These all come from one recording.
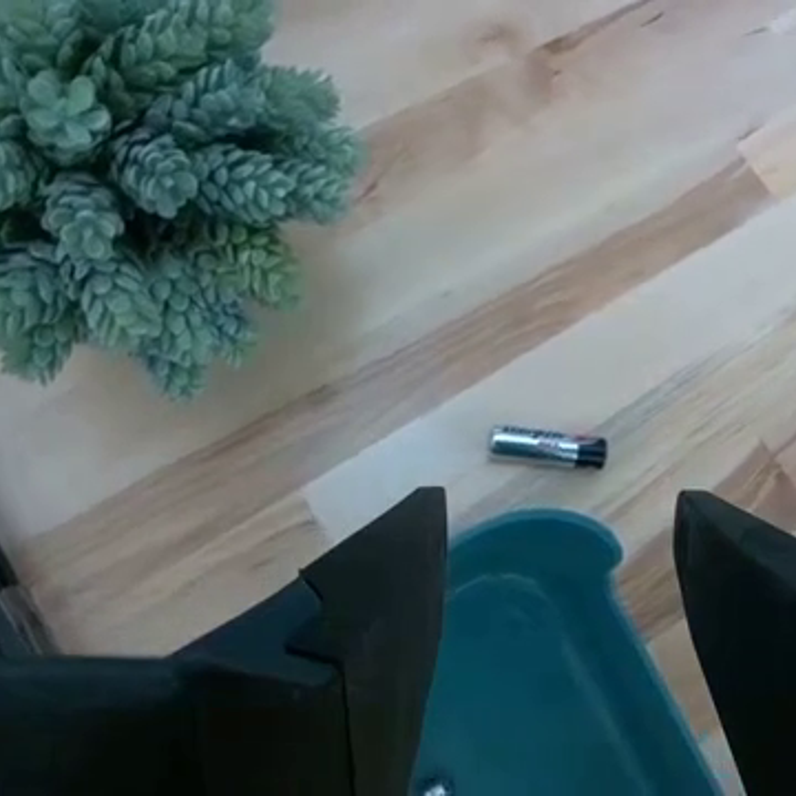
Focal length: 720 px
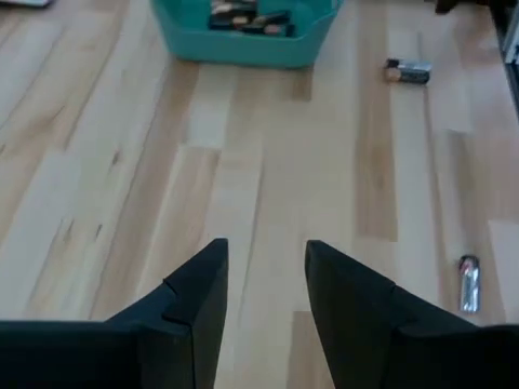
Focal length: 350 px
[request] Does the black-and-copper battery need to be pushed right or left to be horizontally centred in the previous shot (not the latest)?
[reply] Left.
